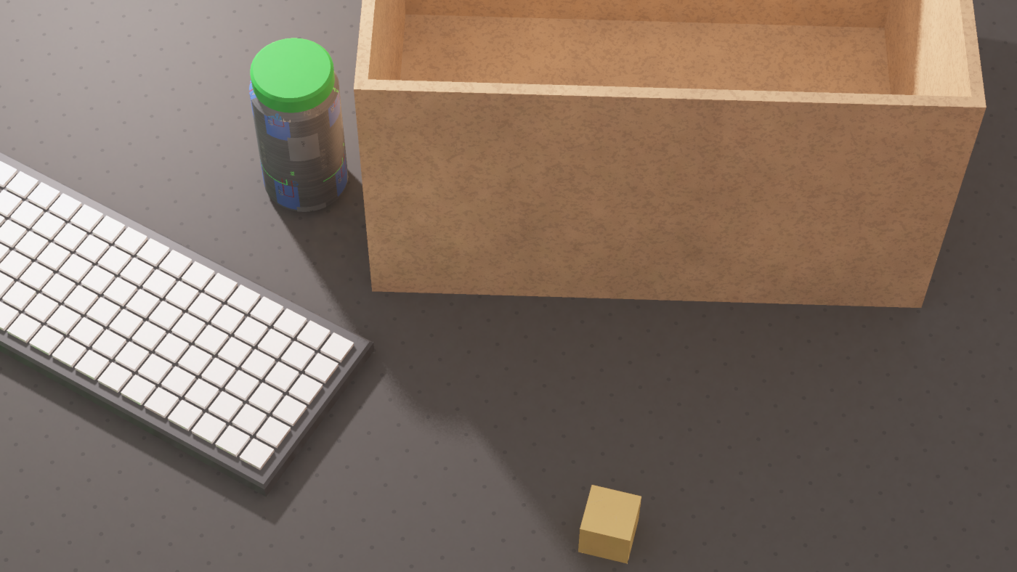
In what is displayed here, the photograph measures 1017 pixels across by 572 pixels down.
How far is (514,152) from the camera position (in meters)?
1.255

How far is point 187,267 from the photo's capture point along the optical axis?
138.4 centimetres

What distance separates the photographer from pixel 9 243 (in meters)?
1.392

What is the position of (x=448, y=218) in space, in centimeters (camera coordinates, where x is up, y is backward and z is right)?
(4.5, -131.7, -3.9)

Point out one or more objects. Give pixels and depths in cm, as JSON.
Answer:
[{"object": "cube", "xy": [609, 524], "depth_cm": 125.7}]

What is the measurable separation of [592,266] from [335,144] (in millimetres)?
196

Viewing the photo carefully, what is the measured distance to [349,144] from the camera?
1464 mm

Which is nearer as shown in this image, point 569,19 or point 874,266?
point 874,266

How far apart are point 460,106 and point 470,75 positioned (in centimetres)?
28.1

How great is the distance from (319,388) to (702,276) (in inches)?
10.64

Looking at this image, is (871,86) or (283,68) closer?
(283,68)

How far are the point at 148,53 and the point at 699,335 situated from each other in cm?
47.3

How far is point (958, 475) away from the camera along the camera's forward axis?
131.4cm

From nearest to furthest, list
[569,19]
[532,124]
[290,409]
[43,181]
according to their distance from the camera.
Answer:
1. [532,124]
2. [290,409]
3. [43,181]
4. [569,19]

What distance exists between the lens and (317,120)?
1343 mm

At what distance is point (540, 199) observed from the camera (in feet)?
4.252

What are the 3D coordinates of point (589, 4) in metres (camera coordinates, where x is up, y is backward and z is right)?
(0.212, -1.514, 0.061)

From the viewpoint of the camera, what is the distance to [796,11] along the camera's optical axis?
1.512 metres
